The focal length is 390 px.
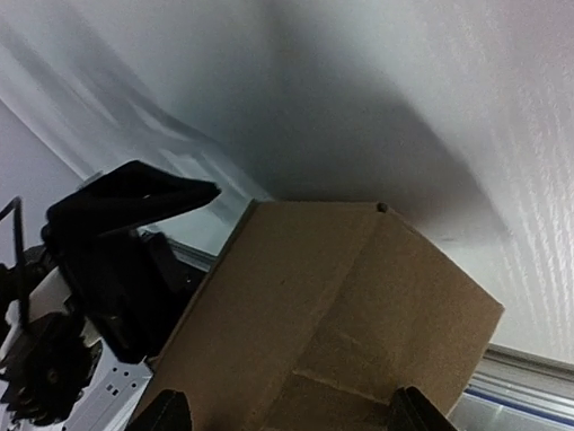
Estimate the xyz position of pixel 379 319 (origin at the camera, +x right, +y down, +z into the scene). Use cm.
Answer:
(2.3, 2.6, 9.2)

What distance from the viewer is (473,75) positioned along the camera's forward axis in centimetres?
7.3

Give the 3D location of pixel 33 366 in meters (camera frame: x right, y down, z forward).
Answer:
(-0.111, 0.066, 0.136)

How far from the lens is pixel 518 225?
0.341 feet

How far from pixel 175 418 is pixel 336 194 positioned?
102mm

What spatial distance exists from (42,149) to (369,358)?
0.630 meters

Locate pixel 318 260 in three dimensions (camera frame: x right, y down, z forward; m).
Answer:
(0.008, 0.012, 0.102)

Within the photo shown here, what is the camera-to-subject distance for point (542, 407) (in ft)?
0.691

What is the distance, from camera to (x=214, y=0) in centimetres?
9.6

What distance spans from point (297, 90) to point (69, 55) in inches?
6.11

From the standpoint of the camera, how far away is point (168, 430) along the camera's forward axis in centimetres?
8.2

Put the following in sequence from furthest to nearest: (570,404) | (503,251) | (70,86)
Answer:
1. (70,86)
2. (570,404)
3. (503,251)

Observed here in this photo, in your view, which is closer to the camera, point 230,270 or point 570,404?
point 230,270

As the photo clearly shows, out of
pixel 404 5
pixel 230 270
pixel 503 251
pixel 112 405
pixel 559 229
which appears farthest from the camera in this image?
pixel 112 405

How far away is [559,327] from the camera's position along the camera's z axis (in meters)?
0.137

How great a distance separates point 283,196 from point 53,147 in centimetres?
48.2

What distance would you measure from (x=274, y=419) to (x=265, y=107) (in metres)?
0.097

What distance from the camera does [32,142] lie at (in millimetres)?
528

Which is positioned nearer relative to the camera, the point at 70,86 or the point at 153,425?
the point at 153,425

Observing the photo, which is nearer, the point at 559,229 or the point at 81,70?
the point at 559,229

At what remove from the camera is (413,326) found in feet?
0.314

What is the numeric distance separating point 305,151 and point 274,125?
0.048ft

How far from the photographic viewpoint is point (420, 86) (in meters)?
0.085
